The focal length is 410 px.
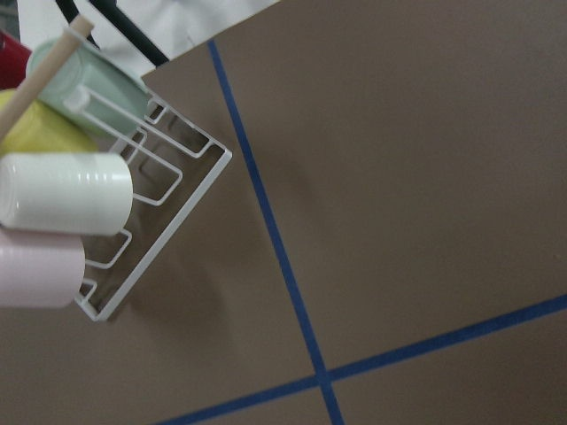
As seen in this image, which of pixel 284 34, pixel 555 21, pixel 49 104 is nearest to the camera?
pixel 49 104

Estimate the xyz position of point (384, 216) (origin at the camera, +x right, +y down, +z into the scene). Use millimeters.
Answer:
(89, 1, 365)

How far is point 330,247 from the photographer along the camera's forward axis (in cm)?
37.3

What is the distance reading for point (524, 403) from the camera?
29.9 centimetres

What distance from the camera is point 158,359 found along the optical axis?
40.2 cm

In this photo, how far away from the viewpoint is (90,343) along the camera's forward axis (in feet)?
1.415

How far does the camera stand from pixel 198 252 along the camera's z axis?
0.416 m

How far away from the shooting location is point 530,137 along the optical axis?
1.123ft

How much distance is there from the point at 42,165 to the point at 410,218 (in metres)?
0.302

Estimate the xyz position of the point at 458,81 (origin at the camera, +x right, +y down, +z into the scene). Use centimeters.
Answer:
(15.8, -12.1, 37.3)

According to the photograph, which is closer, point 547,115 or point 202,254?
point 547,115

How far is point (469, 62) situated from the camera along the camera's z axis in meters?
0.374

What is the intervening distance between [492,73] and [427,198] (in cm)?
12.7

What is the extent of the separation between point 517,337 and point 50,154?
390 millimetres

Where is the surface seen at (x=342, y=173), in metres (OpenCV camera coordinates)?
(0.055, -0.039, 0.387)

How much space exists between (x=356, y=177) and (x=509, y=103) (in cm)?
14.4

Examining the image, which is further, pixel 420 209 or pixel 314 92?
pixel 314 92

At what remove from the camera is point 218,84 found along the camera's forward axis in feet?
1.509

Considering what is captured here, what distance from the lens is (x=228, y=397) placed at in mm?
370

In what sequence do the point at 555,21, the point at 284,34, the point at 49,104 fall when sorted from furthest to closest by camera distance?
the point at 284,34
the point at 555,21
the point at 49,104

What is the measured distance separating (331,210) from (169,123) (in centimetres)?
21.4

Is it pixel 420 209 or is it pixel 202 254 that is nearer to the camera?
pixel 420 209

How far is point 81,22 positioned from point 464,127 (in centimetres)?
31.9
